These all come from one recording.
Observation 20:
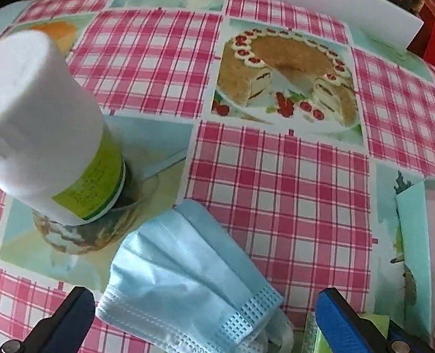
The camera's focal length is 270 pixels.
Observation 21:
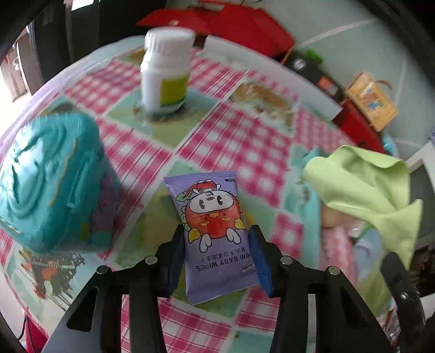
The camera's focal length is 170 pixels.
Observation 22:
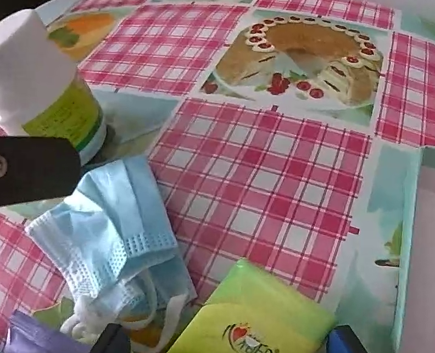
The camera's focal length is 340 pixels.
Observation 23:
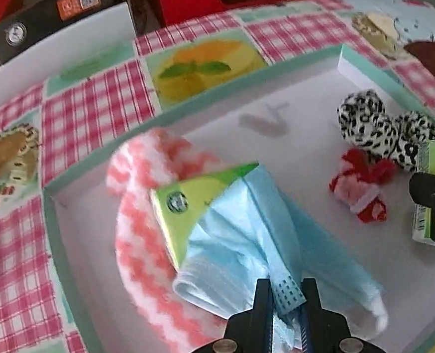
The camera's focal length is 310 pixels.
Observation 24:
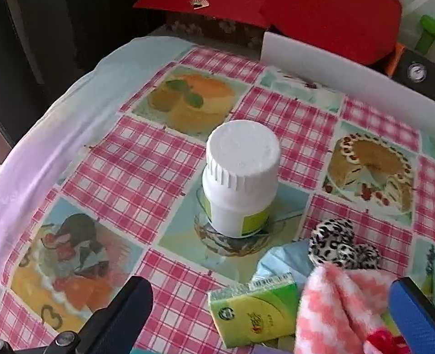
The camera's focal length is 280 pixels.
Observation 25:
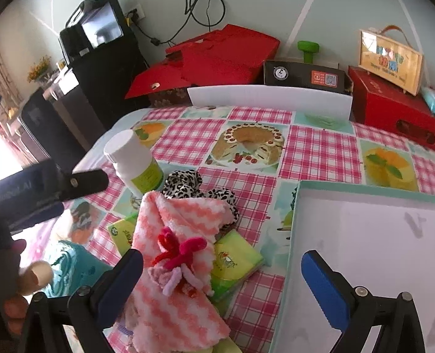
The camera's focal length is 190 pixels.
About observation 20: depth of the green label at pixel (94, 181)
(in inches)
about 4.5 inches
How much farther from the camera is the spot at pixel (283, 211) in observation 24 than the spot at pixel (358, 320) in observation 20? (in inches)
7.5 inches
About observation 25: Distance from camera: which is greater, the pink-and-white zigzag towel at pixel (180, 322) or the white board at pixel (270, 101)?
the white board
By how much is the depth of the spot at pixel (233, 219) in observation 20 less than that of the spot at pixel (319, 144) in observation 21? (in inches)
3.7 inches
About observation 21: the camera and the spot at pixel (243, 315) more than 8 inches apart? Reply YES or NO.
NO
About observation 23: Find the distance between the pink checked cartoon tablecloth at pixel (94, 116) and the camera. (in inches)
about 11.1 inches
